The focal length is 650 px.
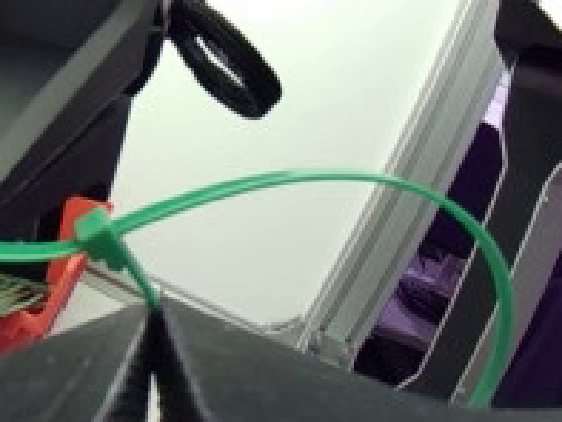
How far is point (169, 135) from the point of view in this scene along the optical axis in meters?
0.793

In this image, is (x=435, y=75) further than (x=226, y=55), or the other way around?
(x=435, y=75)

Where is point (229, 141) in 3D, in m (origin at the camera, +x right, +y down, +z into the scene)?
(-0.063, -0.087, 0.800)

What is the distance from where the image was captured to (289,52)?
0.783 m

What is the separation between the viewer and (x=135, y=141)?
792 millimetres

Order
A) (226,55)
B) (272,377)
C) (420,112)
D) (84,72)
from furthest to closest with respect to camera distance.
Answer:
(420,112)
(226,55)
(84,72)
(272,377)

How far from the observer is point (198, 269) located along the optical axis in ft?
2.722

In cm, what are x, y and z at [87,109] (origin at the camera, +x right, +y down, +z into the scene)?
(-3.6, -1.9, 11.7)

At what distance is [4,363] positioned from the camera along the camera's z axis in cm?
6.7

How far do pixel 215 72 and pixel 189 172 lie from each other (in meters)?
0.586

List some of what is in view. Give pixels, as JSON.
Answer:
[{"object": "red box", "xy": [32, 320]}, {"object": "tie", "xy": [506, 297]}]

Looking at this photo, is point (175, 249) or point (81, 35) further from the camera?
point (175, 249)

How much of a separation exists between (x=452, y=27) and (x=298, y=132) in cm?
23.8

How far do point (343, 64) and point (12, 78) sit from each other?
2.307ft

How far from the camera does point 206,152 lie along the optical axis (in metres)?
0.800

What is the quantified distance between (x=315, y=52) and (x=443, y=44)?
16.5cm

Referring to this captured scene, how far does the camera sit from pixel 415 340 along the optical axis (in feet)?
4.448

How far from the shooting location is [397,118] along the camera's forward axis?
0.808 m
